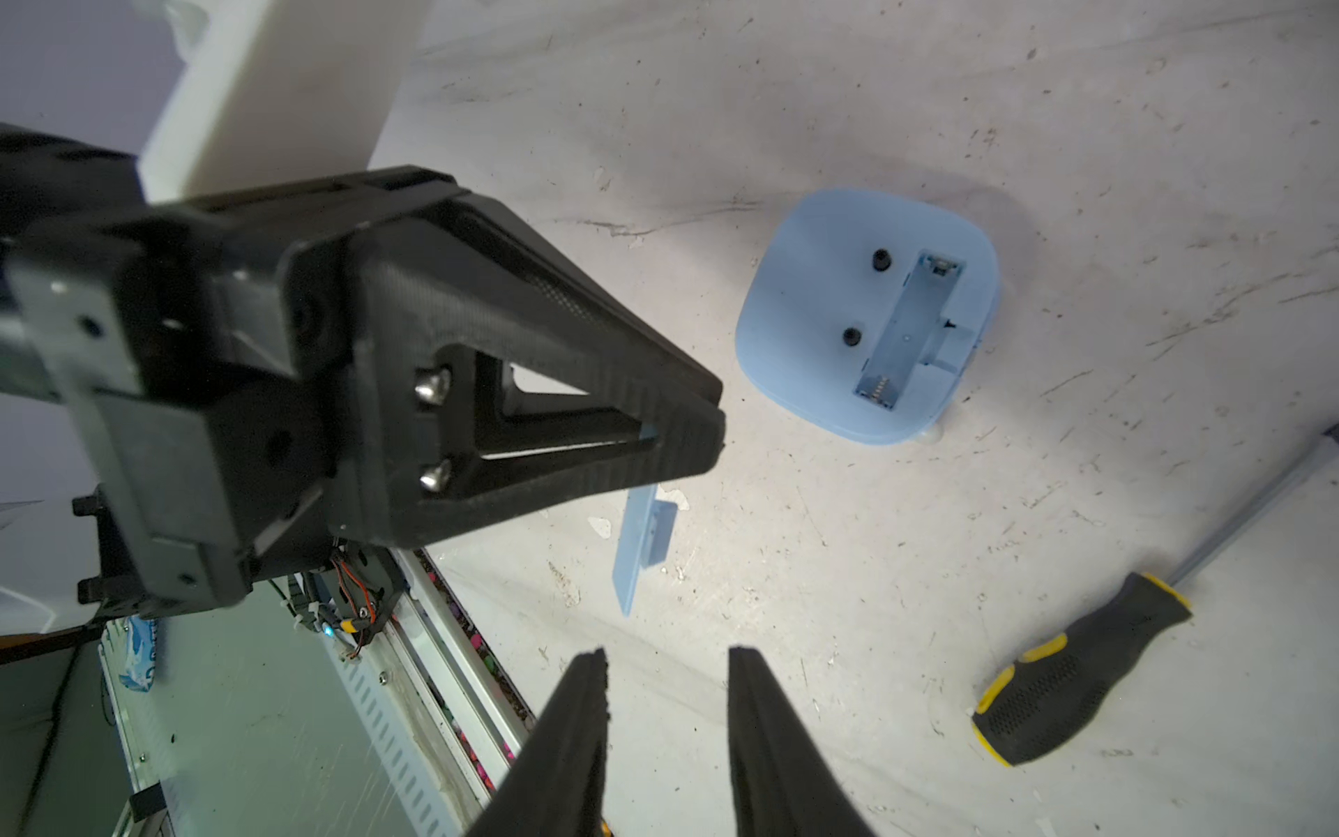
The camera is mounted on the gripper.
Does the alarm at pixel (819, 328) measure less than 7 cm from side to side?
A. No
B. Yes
A.
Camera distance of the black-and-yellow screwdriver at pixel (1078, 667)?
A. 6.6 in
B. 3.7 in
A.
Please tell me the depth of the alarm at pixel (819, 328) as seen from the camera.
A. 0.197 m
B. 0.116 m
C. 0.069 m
A.
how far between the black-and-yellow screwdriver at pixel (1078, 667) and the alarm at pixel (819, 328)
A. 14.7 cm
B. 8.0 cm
A.
